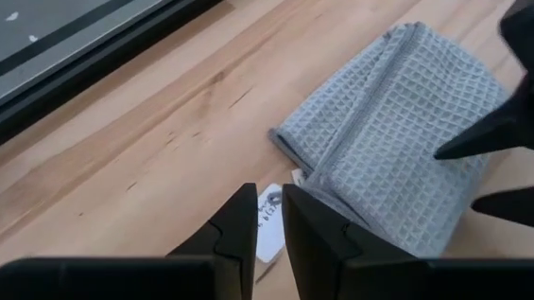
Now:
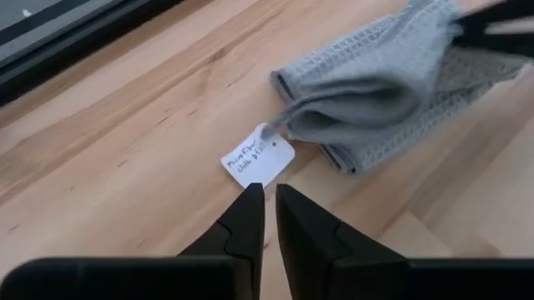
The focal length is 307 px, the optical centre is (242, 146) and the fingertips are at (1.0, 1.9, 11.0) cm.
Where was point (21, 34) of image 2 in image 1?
[27, 59]
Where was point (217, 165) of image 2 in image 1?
[221, 186]
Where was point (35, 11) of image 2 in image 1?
[41, 36]
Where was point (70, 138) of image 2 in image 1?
[79, 164]
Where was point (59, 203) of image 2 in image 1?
[70, 229]
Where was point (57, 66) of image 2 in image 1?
[71, 91]
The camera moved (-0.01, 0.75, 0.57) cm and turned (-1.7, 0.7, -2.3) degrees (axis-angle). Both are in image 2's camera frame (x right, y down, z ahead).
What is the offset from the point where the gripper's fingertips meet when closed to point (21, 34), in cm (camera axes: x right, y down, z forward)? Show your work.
Match in image 1: (27, 59)
Lens distortion: small
With the camera's turn undone = (27, 59) rotated by (1.7, -0.7, 2.3) degrees = (23, 39)
Parallax in y = 39 - 34 = 5 px, too small to triangulate
Depth ≈ 23.0 cm
Right of the camera ≈ -16.8 cm
Down from the camera ≈ -8.5 cm
Offset = (right, down, depth) - fingertips = (-16.8, -8.5, 23.0) - (1.0, 1.9, 11.0) = (-17.8, -10.4, 12.0) cm
Between the fingers? no
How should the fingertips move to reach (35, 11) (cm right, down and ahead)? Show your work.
Match in image 1: (41, 36)
Lens distortion: small
With the camera's turn undone = (41, 36) rotated by (1.7, -0.7, 2.3) degrees = (38, 16)
Parallax in y = 16 - 11 = 5 px, too small to triangulate
Depth ≈ 24.5 cm
Right of the camera ≈ -16.8 cm
Down from the camera ≈ -10.9 cm
Offset = (right, down, depth) - fingertips = (-16.8, -10.9, 24.5) - (1.0, 1.9, 11.0) = (-17.8, -12.8, 13.5) cm
Between the fingers? no
